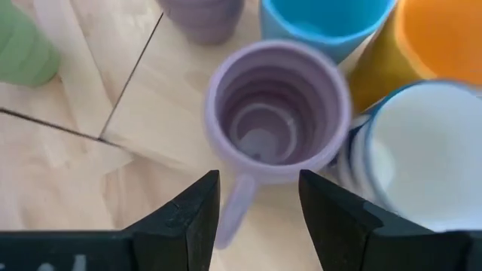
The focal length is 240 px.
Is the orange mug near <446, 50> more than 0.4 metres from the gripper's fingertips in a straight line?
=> Nope
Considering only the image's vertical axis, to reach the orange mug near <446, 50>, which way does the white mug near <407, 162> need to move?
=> Up
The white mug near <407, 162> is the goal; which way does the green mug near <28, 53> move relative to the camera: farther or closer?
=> Closer
